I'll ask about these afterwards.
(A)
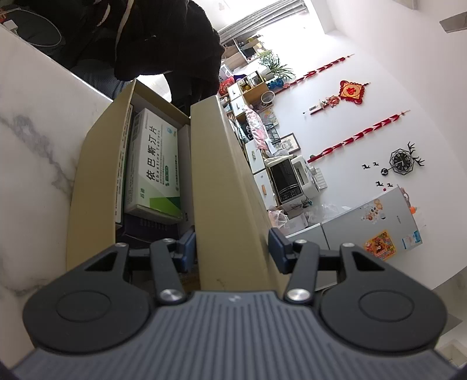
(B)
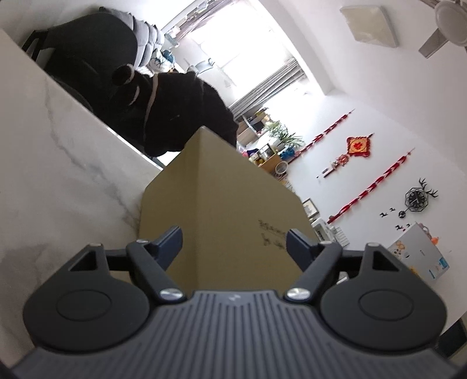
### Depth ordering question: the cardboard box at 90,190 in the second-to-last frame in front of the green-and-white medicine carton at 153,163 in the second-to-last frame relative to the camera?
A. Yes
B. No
A.

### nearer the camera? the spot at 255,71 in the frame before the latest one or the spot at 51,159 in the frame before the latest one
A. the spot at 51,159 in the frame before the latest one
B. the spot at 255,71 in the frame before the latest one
A.

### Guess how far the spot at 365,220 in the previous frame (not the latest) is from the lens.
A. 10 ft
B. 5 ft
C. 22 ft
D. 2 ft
B.

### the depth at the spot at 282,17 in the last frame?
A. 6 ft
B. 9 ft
B.

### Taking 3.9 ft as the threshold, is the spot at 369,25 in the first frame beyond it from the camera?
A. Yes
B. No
A.

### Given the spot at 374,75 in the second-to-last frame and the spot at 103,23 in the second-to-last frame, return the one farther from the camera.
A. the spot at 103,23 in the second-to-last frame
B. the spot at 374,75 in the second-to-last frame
B.

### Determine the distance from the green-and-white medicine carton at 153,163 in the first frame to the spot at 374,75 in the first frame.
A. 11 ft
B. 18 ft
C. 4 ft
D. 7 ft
A.

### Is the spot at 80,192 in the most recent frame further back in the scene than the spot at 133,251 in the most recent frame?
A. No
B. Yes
B.

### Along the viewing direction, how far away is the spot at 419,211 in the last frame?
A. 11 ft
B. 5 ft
B.

